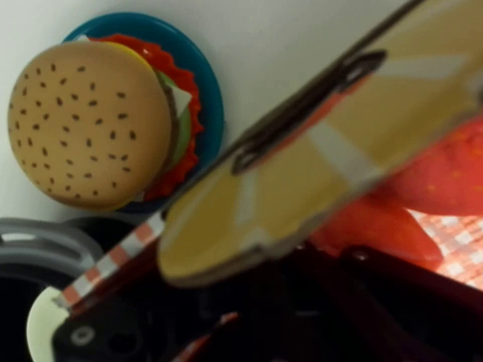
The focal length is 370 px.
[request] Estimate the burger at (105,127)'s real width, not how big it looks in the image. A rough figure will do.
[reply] about 8 cm
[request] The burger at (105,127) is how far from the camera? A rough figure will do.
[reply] about 13 cm
